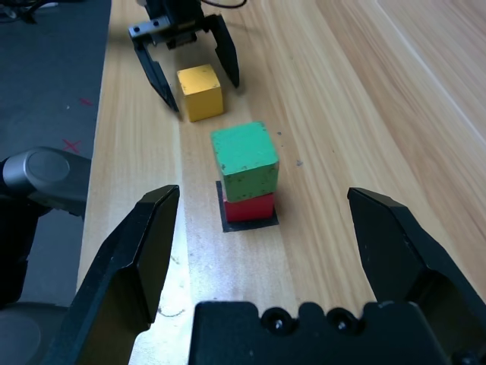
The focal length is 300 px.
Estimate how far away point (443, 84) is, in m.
0.342
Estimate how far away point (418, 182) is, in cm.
26.8
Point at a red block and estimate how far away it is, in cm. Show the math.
Location: (255, 208)
Edges: (224, 209), (273, 206)
Apparent span = sqrt((273 - 224)**2 + (209 - 206)**2) = 49 px
Physical span ~ 4.1 cm
Depth = focal length * physical span / apparent span = 300 * 4.1 / 49 = 25.1 cm
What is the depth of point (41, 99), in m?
1.468
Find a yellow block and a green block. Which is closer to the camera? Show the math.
Yellow block: pixel (200, 83), depth ~ 31.3 cm
Green block: pixel (247, 157), depth ~ 21.0 cm
Comparison: 21.0 < 31.3
Closer: green block
